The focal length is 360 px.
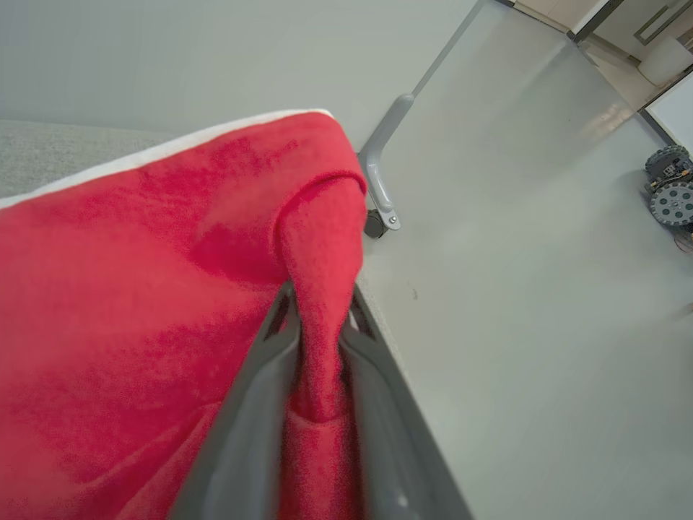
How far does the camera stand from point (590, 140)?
2.012 metres

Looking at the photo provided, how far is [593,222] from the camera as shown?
4.940ft

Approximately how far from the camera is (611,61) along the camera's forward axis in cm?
341.5

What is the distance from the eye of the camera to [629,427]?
987mm

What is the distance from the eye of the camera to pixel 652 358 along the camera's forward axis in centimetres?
121.1

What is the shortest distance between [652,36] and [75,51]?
4.968 meters

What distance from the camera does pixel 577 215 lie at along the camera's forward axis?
146.8 cm

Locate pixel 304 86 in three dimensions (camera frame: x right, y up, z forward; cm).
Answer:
(-7.1, 29.7, 60.1)

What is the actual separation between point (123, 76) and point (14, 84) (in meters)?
0.136

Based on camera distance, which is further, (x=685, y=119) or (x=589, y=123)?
(x=685, y=119)

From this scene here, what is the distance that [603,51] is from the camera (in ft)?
11.399

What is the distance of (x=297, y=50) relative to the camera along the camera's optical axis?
536 millimetres

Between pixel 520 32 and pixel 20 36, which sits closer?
pixel 20 36

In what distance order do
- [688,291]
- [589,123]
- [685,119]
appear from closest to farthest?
[688,291] → [589,123] → [685,119]

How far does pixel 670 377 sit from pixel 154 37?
5.369 feet

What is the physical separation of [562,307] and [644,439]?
388 millimetres

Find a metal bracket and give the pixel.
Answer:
(388, 126)

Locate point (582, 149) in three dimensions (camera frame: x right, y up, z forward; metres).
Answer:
(1.168, 0.547, 1.879)

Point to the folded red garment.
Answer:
(96, 289)
